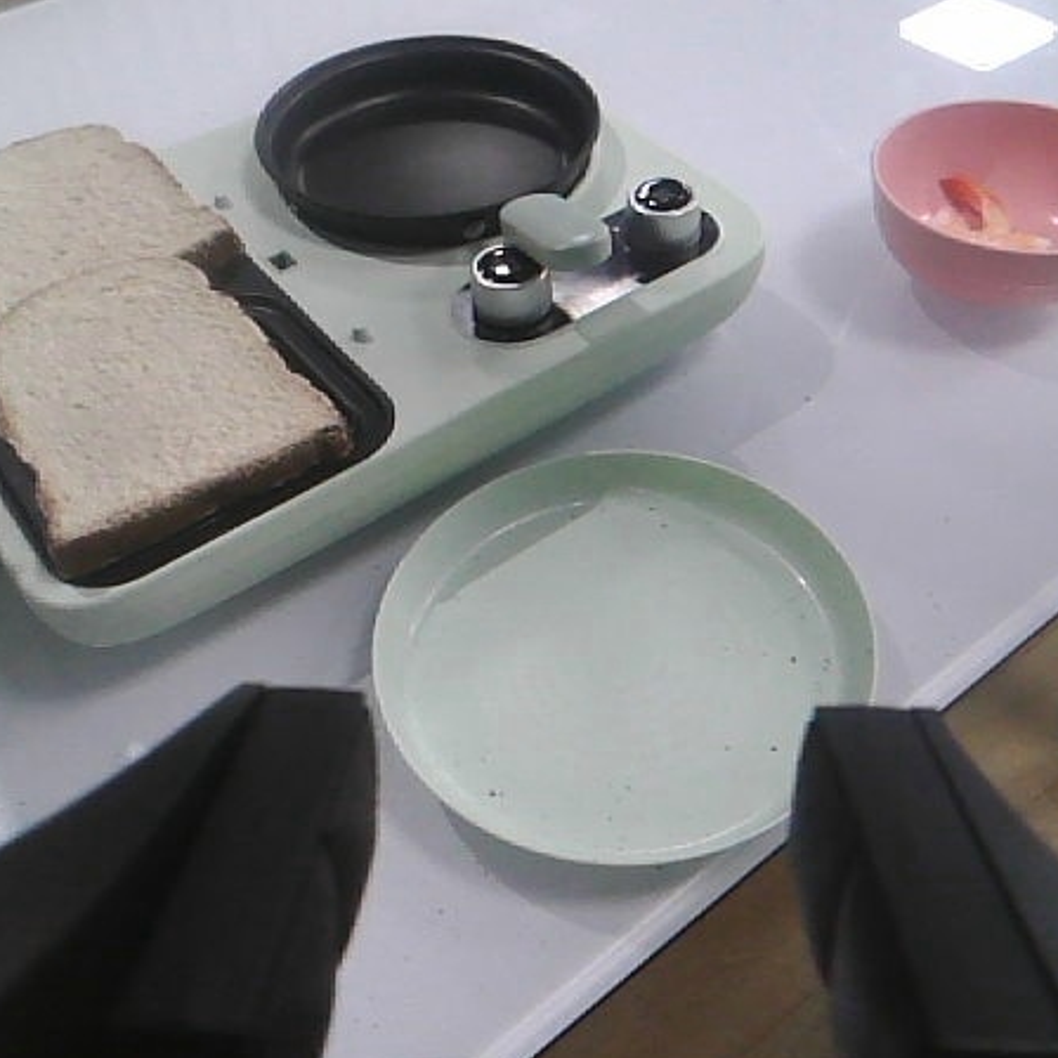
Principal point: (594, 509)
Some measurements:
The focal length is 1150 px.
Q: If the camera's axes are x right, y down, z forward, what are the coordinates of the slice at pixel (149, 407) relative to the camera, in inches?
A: (-6.5, -1.5, 17.1)
